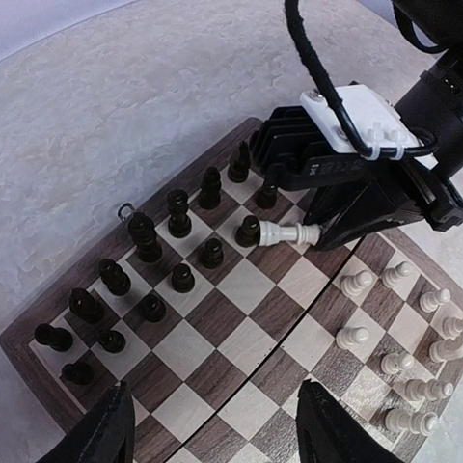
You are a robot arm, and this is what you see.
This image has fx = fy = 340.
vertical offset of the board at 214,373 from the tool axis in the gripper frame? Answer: 87 mm down
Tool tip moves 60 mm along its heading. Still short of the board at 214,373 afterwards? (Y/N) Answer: Y
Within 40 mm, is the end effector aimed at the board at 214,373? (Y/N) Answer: N
